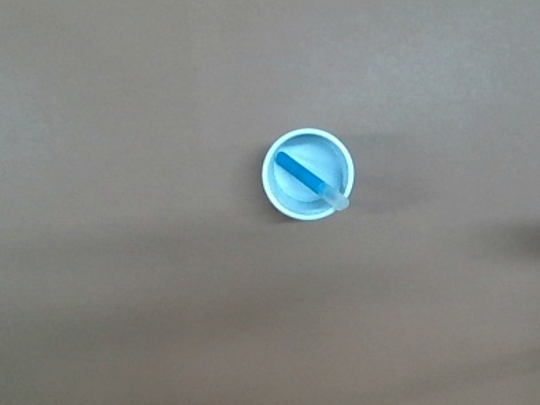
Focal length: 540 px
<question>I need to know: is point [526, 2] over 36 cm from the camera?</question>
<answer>yes</answer>
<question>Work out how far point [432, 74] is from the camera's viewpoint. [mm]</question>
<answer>approx. 597 mm</answer>
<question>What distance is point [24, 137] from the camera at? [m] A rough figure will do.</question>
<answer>approx. 0.65 m</answer>
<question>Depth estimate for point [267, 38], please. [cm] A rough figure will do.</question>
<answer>approx. 61 cm</answer>
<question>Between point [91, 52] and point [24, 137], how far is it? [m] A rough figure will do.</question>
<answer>approx. 0.13 m</answer>
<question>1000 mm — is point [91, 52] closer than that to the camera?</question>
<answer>yes</answer>
